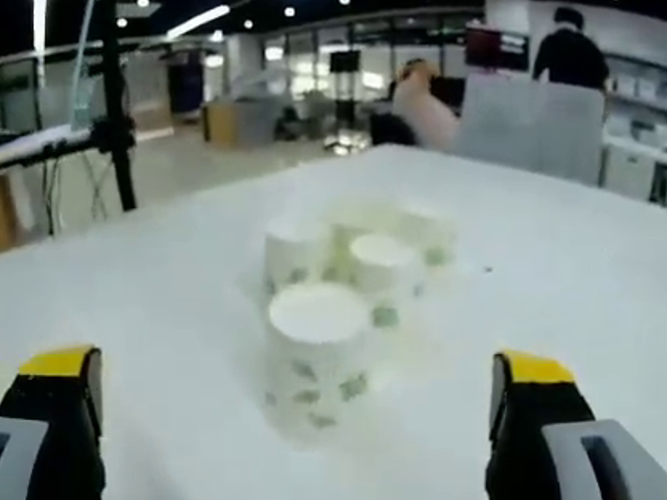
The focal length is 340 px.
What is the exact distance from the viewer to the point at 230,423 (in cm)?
18.8

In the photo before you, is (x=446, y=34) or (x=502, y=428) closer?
(x=502, y=428)

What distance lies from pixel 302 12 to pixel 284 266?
5.991m

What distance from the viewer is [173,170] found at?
154.27 inches

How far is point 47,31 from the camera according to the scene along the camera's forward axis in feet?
10.379

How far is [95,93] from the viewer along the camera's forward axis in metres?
4.341

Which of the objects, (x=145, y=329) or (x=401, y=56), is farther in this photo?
(x=401, y=56)

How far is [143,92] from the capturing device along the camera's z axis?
4756 millimetres

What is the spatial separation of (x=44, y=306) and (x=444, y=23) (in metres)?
5.837

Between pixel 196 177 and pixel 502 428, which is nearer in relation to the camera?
pixel 502 428

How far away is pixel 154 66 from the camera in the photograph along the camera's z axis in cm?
465.9

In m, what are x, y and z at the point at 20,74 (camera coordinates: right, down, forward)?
(-5.319, -2.839, 3.313)

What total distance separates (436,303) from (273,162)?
406.1cm

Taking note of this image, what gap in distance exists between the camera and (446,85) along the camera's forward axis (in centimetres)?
452.4

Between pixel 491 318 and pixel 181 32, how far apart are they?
6370mm

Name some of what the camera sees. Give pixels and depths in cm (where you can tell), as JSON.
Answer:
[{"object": "lone paper cup", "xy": [318, 353], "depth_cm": 15.3}, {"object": "white table", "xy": [597, 279]}]

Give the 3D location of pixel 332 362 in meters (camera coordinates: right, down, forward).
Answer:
(0.001, 0.054, 0.157)

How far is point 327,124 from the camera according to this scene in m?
5.228
